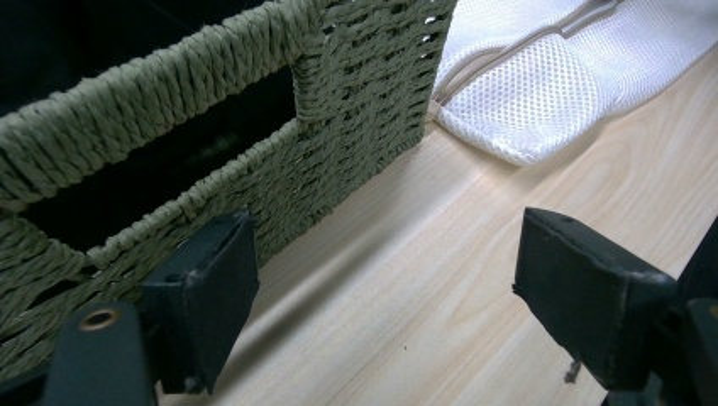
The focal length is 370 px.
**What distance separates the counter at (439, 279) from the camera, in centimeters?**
~18.4 cm

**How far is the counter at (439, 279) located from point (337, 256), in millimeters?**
~52 mm

